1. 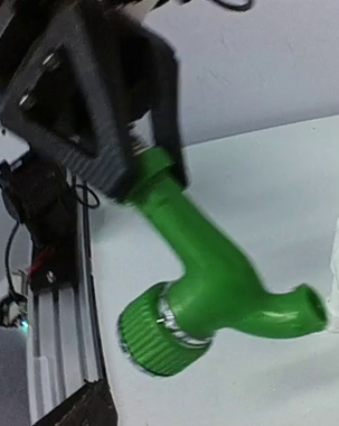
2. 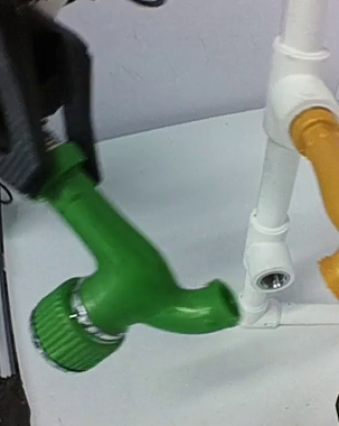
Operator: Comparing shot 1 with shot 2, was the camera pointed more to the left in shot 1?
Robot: yes
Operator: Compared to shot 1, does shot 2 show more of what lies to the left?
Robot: no
